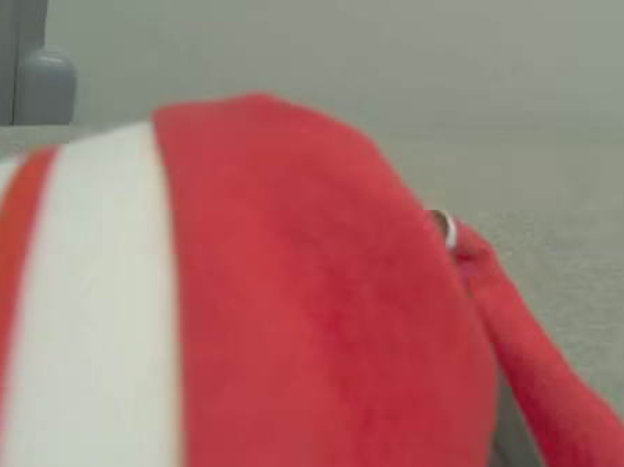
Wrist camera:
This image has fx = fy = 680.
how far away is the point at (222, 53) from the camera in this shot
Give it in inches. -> About 23.8 inches from the camera.
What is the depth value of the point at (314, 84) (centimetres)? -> It's about 66.0 centimetres away.
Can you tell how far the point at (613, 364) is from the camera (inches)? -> Roughly 10.7 inches.
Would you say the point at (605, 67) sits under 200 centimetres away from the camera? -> yes
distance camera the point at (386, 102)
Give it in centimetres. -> Its depth is about 70.5 centimetres.
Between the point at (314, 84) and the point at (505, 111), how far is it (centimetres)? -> The distance is about 24.7 centimetres.
